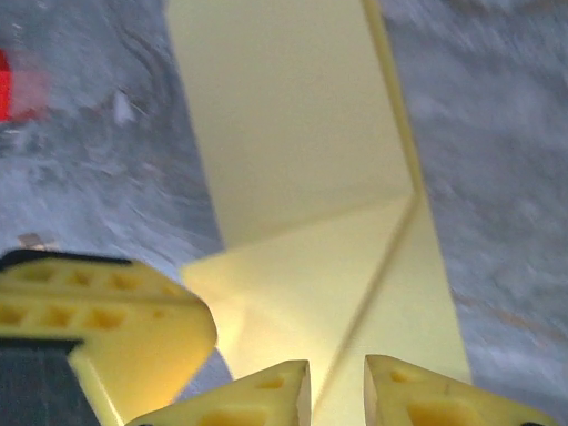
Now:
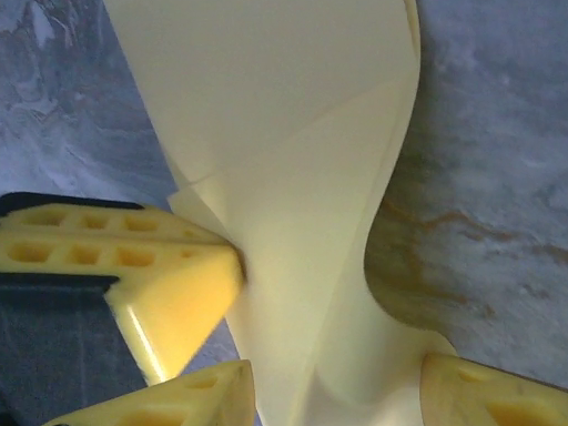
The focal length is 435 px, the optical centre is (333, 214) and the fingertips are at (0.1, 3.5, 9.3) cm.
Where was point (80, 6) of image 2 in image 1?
[162, 103]
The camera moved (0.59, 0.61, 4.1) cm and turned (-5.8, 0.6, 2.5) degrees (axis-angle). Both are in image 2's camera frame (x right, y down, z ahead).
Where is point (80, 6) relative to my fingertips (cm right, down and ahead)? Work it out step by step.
Match in image 1: (162, 103)
Lens distortion: small
Without the rotation = (162, 103) rotated by (5.8, -0.6, -2.5) degrees = (145, 62)
Shift in x = 145 - 80 = 65 px
Pixels from centre = 145 - 333 = -188 px
Depth = (focal length · move right - pixels from centre · move ahead) / shift = (435 · 0.59 - (-188) · 4.1) / 65 = (256.65 - (-770.8)) / 65 = 1027.45 / 65 = 15.8 cm
Right of the camera ≈ -9.3 cm
Down from the camera ≈ -7.7 cm
From the fingertips = (right, down, depth) - fingertips = (-9.3, -7.7, 15.8) - (0.1, 3.5, 9.3) = (-9.4, -11.2, 6.5) cm
If I closed now, would that point be between the fingertips? no
